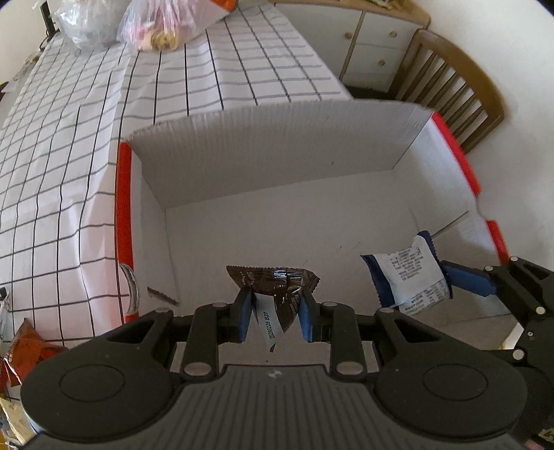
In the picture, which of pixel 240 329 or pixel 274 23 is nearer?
pixel 240 329

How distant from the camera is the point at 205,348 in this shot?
0.07 meters

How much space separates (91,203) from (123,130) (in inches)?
4.23

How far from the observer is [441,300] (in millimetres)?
163

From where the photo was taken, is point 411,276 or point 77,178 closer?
point 411,276

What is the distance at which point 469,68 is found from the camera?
516mm

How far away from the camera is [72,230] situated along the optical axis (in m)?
0.23

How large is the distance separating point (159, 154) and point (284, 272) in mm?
128

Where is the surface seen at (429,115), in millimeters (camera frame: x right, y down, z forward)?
(152, -114, 203)

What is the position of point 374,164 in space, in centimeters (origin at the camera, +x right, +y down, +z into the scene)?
(11.3, -7.7, 27.4)

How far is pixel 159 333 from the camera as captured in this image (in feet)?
0.24

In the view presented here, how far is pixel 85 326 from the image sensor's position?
195mm

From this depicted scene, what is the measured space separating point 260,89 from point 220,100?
0.06 meters

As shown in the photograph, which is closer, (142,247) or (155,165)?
(142,247)

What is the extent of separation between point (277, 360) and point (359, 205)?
0.590ft

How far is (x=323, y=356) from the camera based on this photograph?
0.21m

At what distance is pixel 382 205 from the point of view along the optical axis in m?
0.28
